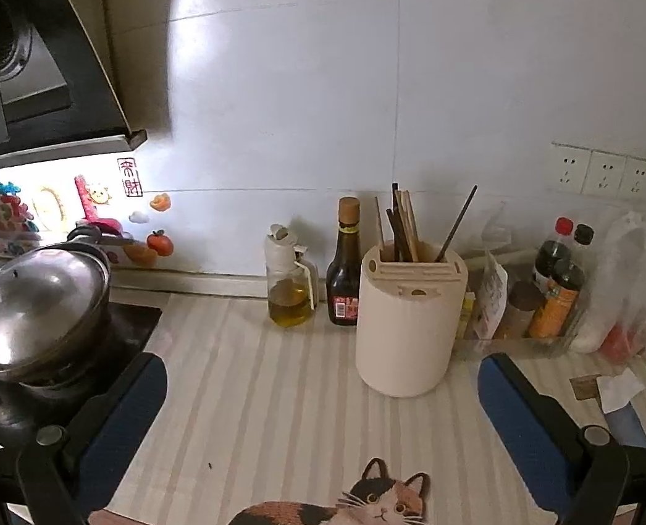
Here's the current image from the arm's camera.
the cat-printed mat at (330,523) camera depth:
0.40 meters
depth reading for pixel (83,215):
0.66 meters
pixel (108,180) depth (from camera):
0.61 meters
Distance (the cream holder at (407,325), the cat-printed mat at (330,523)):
0.28 meters
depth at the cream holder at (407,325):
0.46 meters
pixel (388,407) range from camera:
0.54 meters
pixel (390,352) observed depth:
0.50 meters
